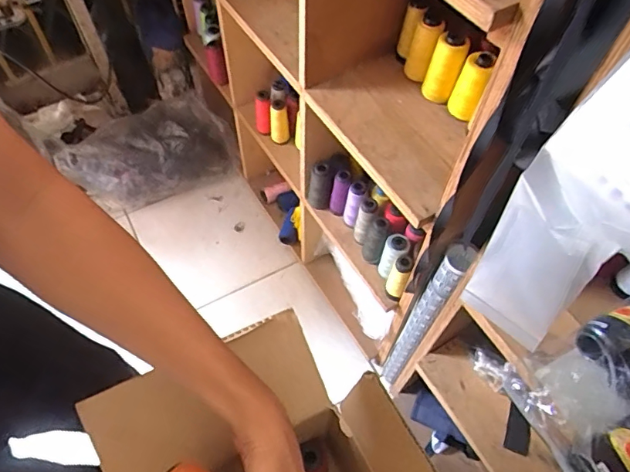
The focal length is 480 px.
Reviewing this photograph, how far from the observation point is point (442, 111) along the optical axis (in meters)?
0.791

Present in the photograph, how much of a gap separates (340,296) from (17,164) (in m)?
1.025

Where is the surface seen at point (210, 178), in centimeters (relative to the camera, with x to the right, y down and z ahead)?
(-32.1, -17.8, 146.6)

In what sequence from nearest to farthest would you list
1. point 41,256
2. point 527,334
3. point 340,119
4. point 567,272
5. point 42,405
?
1. point 41,256
2. point 567,272
3. point 527,334
4. point 42,405
5. point 340,119

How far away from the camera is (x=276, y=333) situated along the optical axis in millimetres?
487

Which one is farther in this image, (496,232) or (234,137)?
(234,137)

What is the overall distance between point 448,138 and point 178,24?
95.3 cm

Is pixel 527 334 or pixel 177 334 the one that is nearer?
pixel 177 334

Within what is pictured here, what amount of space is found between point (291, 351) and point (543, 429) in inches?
11.35

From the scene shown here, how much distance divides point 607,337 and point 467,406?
344 mm

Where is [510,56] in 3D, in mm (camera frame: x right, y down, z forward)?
(188, -172, 454)

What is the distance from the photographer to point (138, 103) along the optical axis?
160.2 cm

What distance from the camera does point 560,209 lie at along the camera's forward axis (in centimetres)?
33.0

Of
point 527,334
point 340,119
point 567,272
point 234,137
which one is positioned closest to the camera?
point 567,272

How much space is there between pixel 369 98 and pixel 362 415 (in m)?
0.547

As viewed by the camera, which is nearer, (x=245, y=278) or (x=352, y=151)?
(x=352, y=151)

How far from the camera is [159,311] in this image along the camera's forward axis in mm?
336

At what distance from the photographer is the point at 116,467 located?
0.451m

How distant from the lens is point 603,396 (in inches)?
20.76

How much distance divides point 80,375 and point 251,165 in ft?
3.038

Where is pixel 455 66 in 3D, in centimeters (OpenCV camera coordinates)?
(22.0, -26.4, 73.9)

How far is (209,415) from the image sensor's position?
1.546 ft

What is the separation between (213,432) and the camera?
47.0 centimetres
